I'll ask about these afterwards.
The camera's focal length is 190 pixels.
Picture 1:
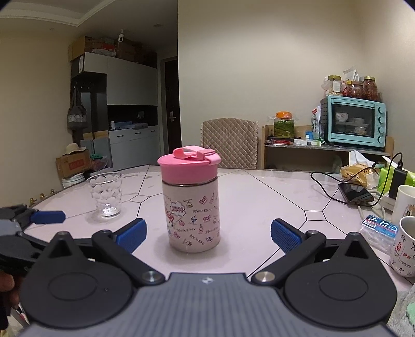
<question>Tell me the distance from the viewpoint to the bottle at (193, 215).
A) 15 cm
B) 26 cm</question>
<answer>B</answer>
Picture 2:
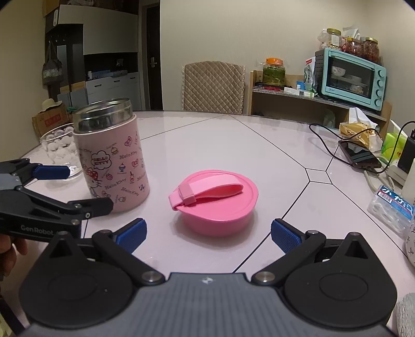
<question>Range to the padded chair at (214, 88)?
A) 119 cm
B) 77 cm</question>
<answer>A</answer>
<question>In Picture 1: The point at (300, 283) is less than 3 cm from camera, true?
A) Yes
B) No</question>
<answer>B</answer>
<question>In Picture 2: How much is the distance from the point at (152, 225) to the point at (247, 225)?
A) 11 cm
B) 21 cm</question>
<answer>A</answer>
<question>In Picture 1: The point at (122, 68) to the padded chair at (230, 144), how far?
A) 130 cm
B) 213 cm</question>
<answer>B</answer>
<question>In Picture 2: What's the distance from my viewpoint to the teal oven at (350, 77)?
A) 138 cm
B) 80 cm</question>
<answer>B</answer>
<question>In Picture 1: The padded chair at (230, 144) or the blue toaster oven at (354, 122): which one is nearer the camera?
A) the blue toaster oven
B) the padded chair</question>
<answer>A</answer>
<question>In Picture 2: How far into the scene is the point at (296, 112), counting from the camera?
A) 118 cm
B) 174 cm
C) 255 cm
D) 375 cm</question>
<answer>A</answer>
